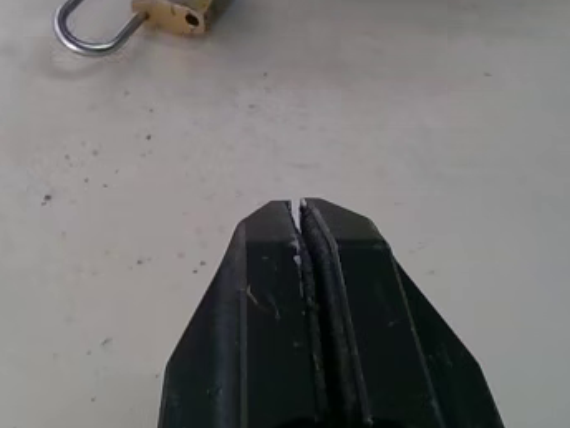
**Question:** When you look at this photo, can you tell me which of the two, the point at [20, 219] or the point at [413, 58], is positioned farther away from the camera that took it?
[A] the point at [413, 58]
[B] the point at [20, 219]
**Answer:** [A]

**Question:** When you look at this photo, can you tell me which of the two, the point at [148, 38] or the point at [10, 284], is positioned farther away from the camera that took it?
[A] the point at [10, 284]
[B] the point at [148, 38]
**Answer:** [B]

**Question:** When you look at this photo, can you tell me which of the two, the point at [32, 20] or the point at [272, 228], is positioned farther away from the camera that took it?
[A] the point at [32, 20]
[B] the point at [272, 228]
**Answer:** [A]

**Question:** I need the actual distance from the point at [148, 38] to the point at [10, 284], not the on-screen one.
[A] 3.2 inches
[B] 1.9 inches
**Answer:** [A]

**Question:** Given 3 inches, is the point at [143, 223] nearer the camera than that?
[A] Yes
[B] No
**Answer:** [B]

